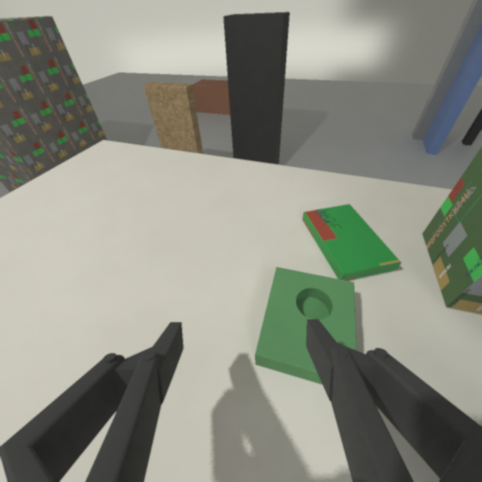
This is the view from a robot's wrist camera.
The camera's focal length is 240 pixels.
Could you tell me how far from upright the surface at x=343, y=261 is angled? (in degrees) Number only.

90

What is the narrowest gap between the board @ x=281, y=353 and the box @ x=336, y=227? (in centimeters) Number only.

1

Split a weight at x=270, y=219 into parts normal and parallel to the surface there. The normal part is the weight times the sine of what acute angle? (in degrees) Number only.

90

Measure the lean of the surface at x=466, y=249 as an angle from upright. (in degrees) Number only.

0

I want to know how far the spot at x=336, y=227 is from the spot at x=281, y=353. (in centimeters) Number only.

14

